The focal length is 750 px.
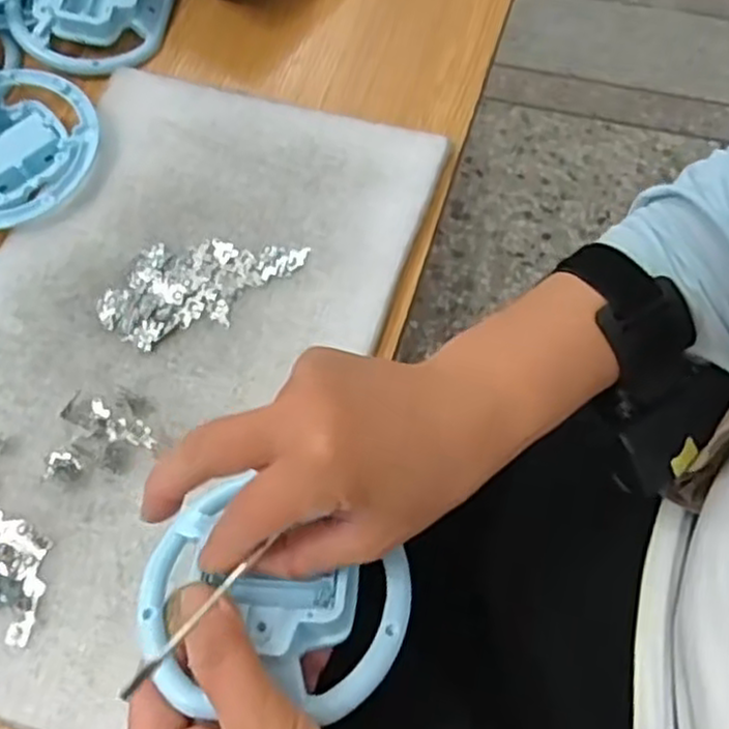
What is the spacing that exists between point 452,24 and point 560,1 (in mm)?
1026

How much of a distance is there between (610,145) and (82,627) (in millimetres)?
1147

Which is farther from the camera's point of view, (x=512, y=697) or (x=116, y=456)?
(x=512, y=697)

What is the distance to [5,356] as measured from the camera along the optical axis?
1.260 feet

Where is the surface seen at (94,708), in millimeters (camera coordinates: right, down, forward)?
(-110, 139, 324)

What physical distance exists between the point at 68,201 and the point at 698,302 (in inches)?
12.93

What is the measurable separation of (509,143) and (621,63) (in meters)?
0.252

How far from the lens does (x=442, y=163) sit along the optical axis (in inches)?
16.38

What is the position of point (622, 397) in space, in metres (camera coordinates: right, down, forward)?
(0.108, 0.013, 0.314)

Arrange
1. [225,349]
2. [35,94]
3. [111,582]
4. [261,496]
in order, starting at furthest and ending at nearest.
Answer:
[35,94]
[225,349]
[111,582]
[261,496]

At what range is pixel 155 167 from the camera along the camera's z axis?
0.422 meters

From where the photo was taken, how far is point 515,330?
302mm

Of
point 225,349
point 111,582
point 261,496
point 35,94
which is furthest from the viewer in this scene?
point 35,94

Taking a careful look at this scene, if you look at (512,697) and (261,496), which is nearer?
(261,496)

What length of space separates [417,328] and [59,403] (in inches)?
32.94

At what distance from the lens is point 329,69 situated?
45.0 centimetres

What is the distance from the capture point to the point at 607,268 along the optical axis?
30.5 centimetres

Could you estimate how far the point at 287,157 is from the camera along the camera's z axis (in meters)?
0.420

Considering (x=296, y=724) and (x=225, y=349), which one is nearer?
(x=296, y=724)

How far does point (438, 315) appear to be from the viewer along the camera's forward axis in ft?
3.883

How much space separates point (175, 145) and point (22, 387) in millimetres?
159

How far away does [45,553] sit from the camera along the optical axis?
13.79 inches

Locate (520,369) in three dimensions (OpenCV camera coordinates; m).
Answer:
(0.060, 0.001, 0.290)
